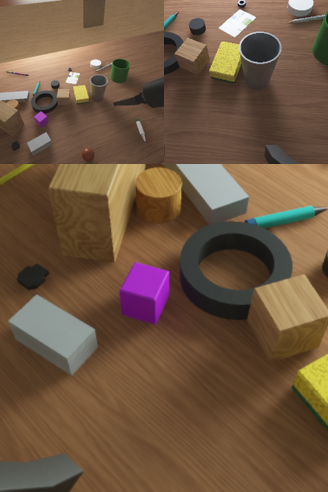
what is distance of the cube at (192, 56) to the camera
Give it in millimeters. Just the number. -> 447
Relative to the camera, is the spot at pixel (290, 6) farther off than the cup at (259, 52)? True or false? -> True
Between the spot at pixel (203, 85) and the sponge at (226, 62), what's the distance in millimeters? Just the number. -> 70
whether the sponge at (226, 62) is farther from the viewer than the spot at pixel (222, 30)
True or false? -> False
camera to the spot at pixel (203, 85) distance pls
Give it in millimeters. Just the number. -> 468
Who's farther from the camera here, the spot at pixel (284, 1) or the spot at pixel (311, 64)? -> spot at pixel (284, 1)
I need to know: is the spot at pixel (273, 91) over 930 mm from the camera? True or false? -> False
